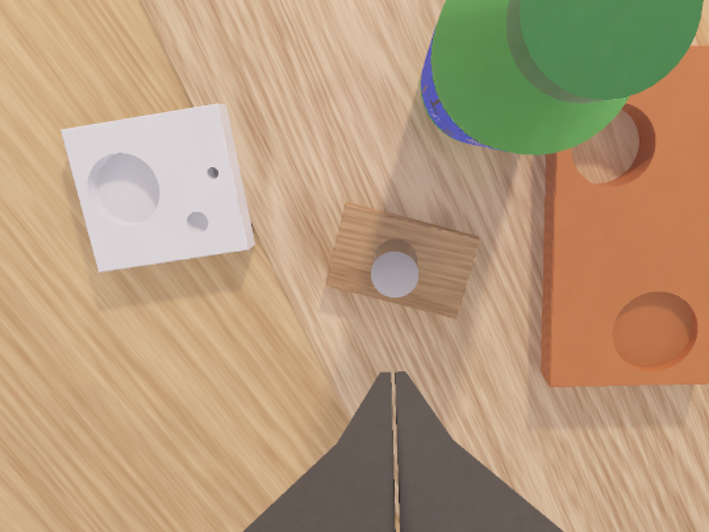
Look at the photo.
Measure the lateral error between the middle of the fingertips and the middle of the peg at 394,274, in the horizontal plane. 4 mm
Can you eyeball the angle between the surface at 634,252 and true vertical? 90 degrees
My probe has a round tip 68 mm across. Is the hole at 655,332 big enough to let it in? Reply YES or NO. NO
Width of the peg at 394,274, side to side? 20 mm
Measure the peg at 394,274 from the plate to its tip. 28 mm
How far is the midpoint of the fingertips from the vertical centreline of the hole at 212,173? 91 mm
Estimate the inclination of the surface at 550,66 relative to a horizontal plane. 1 degree
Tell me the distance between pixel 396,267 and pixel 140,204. 128 mm
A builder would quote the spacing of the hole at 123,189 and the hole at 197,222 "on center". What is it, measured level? 36 mm
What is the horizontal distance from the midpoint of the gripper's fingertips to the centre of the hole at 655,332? 123 mm
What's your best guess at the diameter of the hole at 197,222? 10 mm
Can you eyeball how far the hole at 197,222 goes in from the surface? 5 mm
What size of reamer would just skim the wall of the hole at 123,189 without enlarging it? 33 mm
